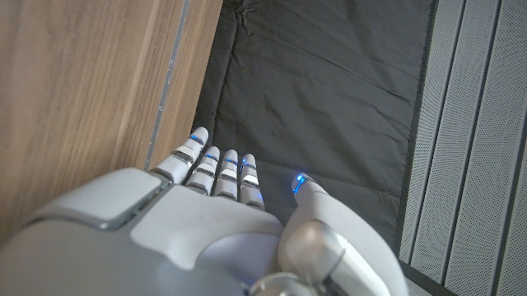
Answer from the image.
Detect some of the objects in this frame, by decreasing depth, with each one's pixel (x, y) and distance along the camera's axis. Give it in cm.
1. gray perforated metal panel: [448, 16], 123.3 cm
2. gray perforated metal panel: [431, 245], 113.8 cm
3. black fabric sheet: [325, 90], 63.0 cm

